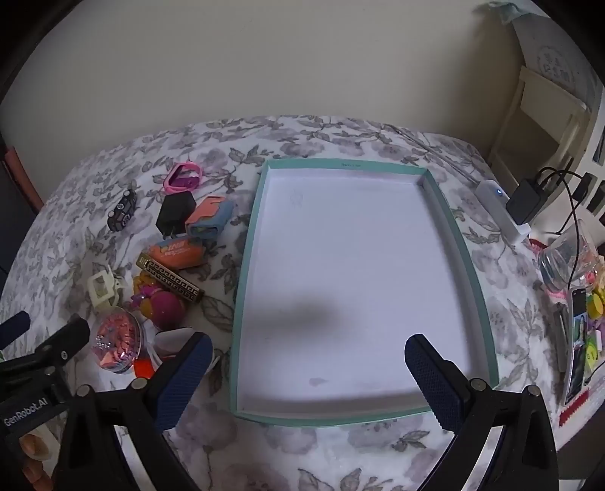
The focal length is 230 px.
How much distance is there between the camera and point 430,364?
7.8cm

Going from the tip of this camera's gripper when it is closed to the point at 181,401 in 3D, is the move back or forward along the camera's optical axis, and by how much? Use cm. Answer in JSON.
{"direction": "back", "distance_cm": 6.0}

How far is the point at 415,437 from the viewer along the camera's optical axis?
14.6cm

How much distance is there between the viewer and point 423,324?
0.20 meters

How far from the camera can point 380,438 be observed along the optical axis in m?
0.15

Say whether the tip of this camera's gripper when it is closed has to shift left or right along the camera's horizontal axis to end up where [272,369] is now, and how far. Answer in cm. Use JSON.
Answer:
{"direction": "left", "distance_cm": 3.1}

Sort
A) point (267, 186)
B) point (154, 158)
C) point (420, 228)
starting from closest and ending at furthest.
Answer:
point (420, 228)
point (267, 186)
point (154, 158)

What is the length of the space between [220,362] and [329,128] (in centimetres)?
42.8

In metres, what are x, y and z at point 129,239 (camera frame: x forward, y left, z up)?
(0.265, 0.257, 0.039)

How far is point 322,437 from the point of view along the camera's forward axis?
153mm

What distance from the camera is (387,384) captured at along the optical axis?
0.17 meters

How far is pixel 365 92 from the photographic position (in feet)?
1.26

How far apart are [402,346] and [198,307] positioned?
20.1 centimetres

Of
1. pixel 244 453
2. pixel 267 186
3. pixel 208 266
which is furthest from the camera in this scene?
pixel 267 186

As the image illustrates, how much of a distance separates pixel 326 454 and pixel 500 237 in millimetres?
363

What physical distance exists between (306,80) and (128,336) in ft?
1.75

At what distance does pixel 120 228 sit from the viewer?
0.891 feet

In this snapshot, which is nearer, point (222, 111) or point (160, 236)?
point (160, 236)

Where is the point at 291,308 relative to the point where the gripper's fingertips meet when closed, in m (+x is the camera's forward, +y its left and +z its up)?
(0.083, 0.015, -0.002)

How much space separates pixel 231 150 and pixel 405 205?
0.30 meters

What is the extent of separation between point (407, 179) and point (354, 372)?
0.27 metres

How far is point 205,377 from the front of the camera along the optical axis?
0.588ft

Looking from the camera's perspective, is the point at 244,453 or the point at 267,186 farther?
the point at 267,186

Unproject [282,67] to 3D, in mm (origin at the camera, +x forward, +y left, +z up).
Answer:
(353, 51, 417)

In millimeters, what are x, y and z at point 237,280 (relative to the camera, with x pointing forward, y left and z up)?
(231, 71, -14)

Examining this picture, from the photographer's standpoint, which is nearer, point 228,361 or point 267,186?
point 228,361

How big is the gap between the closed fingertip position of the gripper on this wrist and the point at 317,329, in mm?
76
